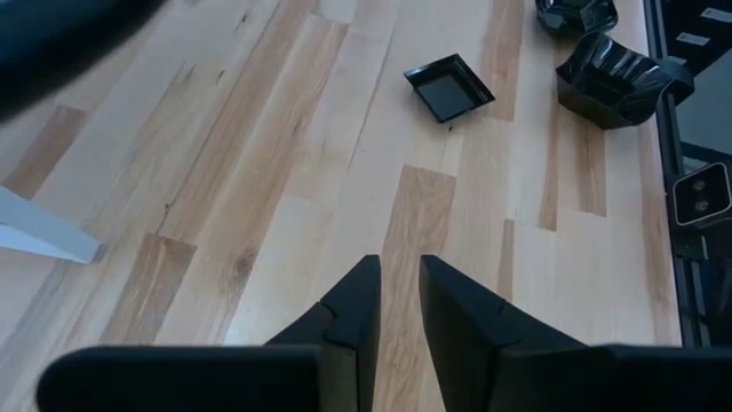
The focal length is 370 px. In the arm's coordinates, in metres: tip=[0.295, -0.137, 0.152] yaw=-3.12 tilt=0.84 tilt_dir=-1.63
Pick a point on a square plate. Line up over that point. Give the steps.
Square plate: at (450, 88)
Going straight down, the gripper lands at: (365, 349)
Error right in the image ≈ 0.078 m
Error up in the image ≈ 0.228 m
Image right, in the arm's axes = (cos(yaw), sin(yaw)) = (cos(-3.12), sin(-3.12)) = (-1.000, -0.022)
Image up, in the arm's axes = (-sin(yaw), cos(yaw)) = (0.022, -1.000)
Move = error right × image right + error up × image up = 0.078 × (-1.000, -0.022) + 0.228 × (0.022, -1.000) = (-0.073, -0.230) m
Target = tip + move = (0.295, -0.137) + (-0.073, -0.230) = (0.222, -0.367) m
Distance to move = √((-0.073)² + (-0.230)²) = 0.241 m
Lined up already (within 0.02 m)? 0.241 ≥ 0.02, so no
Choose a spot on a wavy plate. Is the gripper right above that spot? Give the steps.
Wavy plate: at (619, 78)
Going straight down, the gripper lands at: (365, 349)
Error right in the image ≈ 0.235 m
Error up in the image ≈ 0.233 m
Image right, in the arm's axes = (cos(yaw), sin(yaw)) = (cos(-3.12), sin(-3.12)) = (-1.000, -0.022)
Image up, in the arm's axes = (-sin(yaw), cos(yaw)) = (0.022, -1.000)
Move = error right × image right + error up × image up = 0.235 × (-1.000, -0.022) + 0.233 × (0.022, -1.000) = (-0.230, -0.238) m
Target = tip + move = (0.295, -0.137) + (-0.230, -0.238) = (0.065, -0.375) m
Distance to move = √((-0.230)² + (-0.238)²) = 0.331 m
Lined up (within 0.02 m)? 0.331 ≥ 0.02, so no
